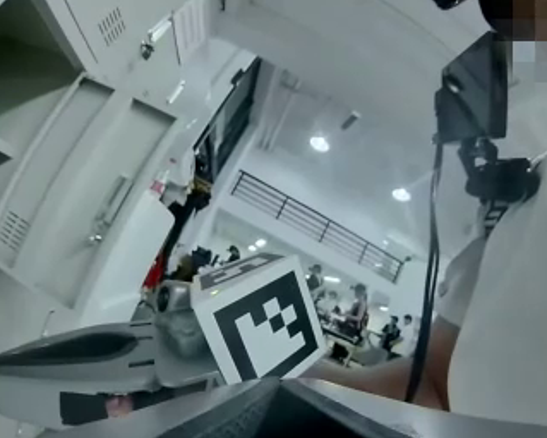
Query: the spot at [136, 225] or the spot at [69, 157] nearer to camera
[A] the spot at [69, 157] [B] the spot at [136, 225]
Result: A
Query: How much is the distance from the spot at [69, 157] to the spot at [261, 289]?
[A] 1.812 m [B] 3.444 m [C] 0.953 m [D] 0.502 m
Result: D
Query: What is the depth value of the spot at [261, 289]?
[A] 0.060 m [B] 0.126 m
Result: B
Query: Give the depth of the spot at [52, 90] relative to the camera.
[A] 0.190 m [B] 0.289 m [C] 0.439 m [D] 0.125 m
Result: C
Query: The spot at [62, 109] — depth?
[A] 0.852 m [B] 1.200 m [C] 0.429 m [D] 0.604 m
Result: C
Query: Distance from camera: which is greater, the spot at [187, 387] or the spot at [93, 48]?
[A] the spot at [187, 387] [B] the spot at [93, 48]
Result: B
